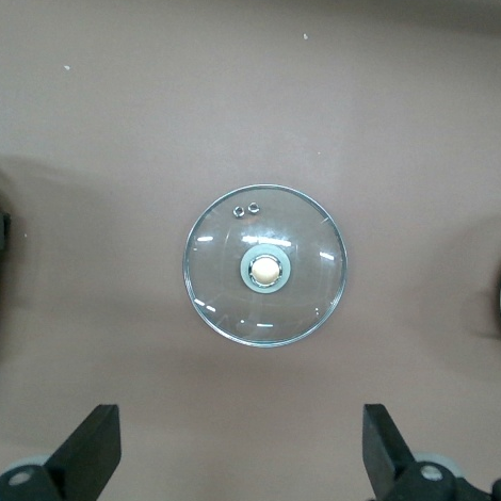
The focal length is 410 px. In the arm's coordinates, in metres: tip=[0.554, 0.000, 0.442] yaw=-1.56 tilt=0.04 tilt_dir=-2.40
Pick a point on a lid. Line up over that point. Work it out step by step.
Lid: at (263, 252)
Going straight down, the gripper lands at: (253, 265)
Error right in the image ~ 0.014 m
Error up in the image ~ 0.018 m
Image right, in the arm's axes = (cos(yaw), sin(yaw)) = (cos(-1.56), sin(-1.56)) = (0.011, -1.000)
Image up, in the arm's axes = (-sin(yaw), cos(yaw)) = (1.000, 0.011)
Move = error right * image right + error up * image up = 0.014 * (0.011, -1.000) + 0.018 * (1.000, 0.011) = (0.018, -0.014) m
New position = tip + move = (0.554, 0.000) + (0.018, -0.014) = (0.572, -0.014) m
Length of the move = sqrt(0.018**2 + (-0.014)**2) = 0.023 m
Lined up before moving (within 0.02 m)? 0.023 >= 0.02, so no
